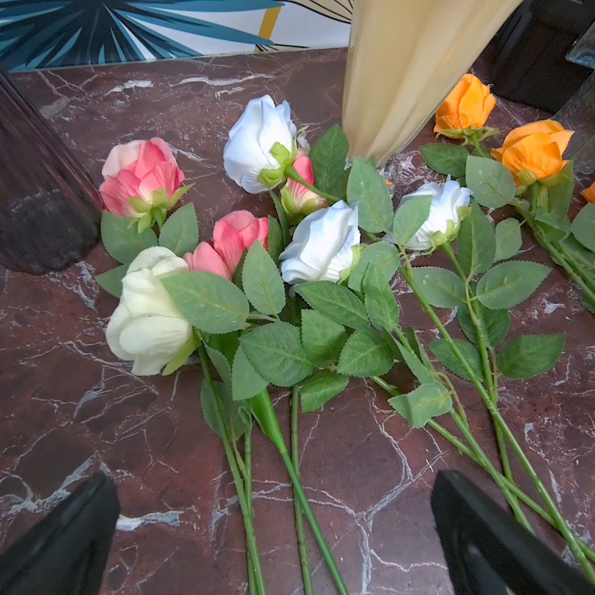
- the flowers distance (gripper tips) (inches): 7.2
